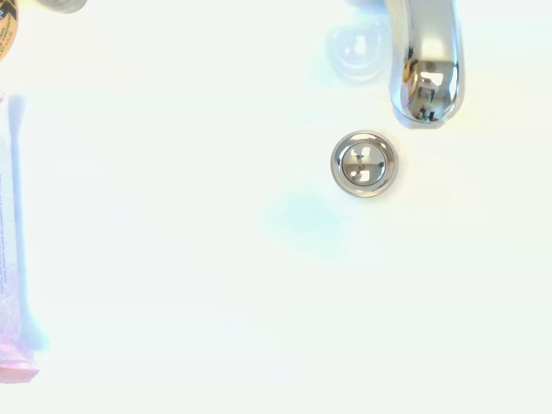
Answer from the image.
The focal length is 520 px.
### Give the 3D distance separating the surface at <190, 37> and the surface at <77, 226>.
Approximately 8.4 inches.

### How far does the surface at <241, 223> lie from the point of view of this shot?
Maybe 19.4 inches.

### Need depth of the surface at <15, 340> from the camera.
Looks like 19.4 inches.

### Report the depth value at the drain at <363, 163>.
I'd say 18.9 inches.

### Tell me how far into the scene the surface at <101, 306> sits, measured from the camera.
Its depth is about 19.5 inches.

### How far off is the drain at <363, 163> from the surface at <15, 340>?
It's about 14.4 inches.

